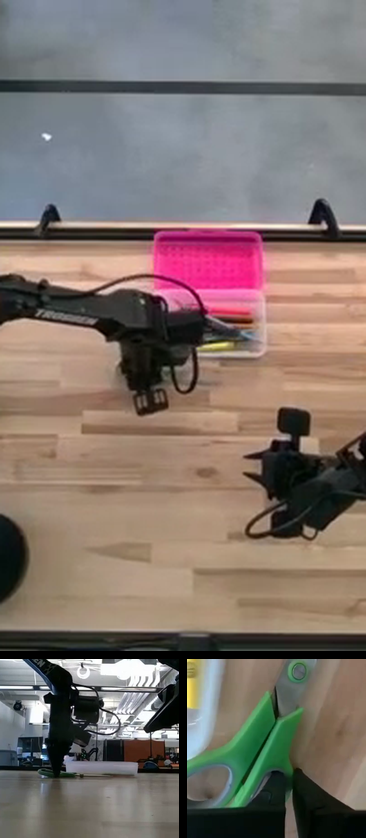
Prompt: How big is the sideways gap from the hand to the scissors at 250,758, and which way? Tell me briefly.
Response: Should be 2.3 centimetres left.

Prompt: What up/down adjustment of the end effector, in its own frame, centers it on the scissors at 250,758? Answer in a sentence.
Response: Move 2.3 centimetres up.

